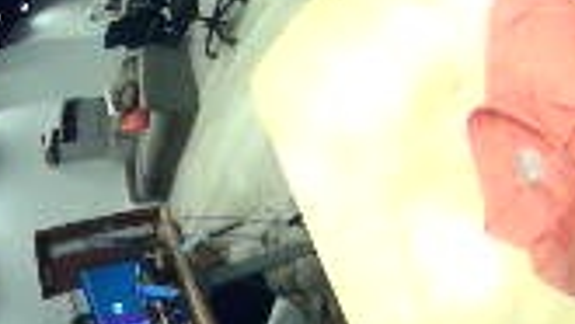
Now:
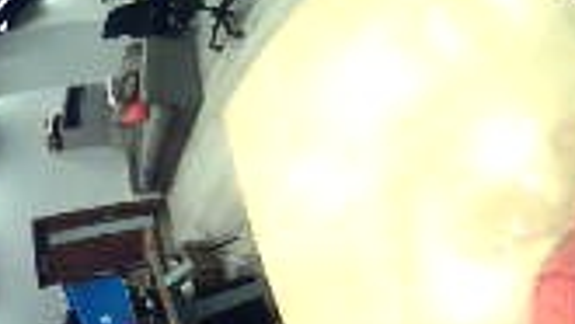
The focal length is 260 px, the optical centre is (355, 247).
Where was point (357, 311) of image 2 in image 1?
[363, 177]
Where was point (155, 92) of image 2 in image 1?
[154, 99]
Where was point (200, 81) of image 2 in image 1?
[196, 88]
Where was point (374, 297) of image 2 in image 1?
[374, 161]
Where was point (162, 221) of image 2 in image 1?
[162, 228]
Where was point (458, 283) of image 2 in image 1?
[422, 129]
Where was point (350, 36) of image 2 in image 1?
[347, 15]
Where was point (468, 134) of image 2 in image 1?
[415, 51]
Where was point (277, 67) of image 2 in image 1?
[298, 40]
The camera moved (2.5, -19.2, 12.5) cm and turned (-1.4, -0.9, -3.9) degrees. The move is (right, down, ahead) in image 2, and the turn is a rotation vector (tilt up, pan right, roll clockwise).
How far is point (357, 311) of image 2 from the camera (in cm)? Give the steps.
Match in image 1: (363, 177)
Lens distortion: small
With the camera's turn undone = (363, 177) rotated by (1.4, 0.9, 3.9) degrees = (372, 171)
Parallax in y = 171 - 311 = -140 px
Pixels from centre = 171 - 247 = -76 px
Depth = (focal length · move down - pixels from centre · move ahead) / parallax = (260 · (-19.2) - (-76) · 12.5) / (-140) = (-4992 - (-950)) / (-140) = -4042 / (-140) = 28.9 cm
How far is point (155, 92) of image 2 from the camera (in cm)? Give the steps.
Match in image 1: (154, 99)
Lens distortion: too large to triangulate
Estimated depth ≈ 179.7 cm
